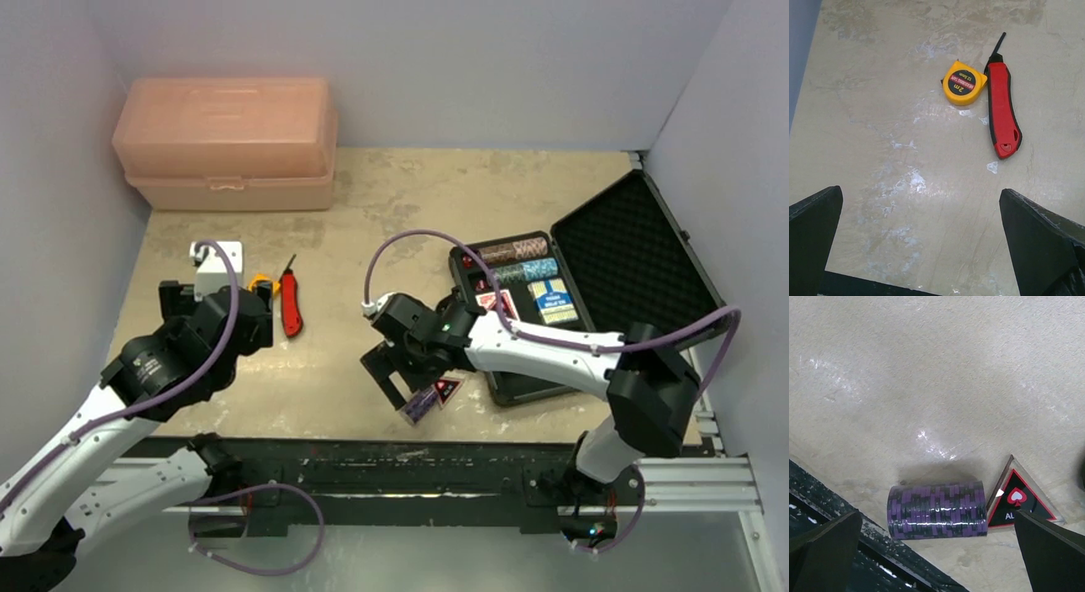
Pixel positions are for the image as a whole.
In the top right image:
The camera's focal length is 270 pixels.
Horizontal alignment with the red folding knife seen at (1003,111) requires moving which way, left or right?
Right
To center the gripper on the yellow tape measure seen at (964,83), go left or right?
Right
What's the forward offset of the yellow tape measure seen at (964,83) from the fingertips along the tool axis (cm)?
25 cm
